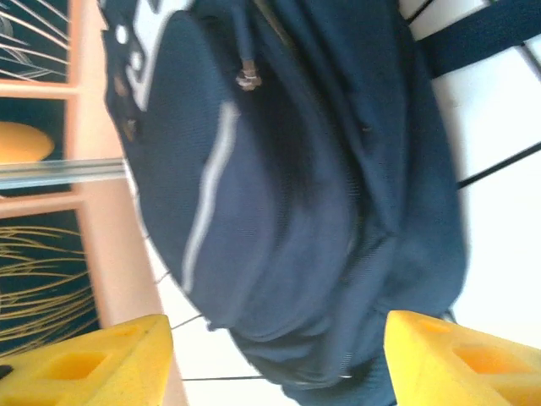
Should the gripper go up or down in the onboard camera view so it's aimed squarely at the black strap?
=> up
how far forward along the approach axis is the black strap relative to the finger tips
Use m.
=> 0.113
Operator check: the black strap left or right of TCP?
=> right
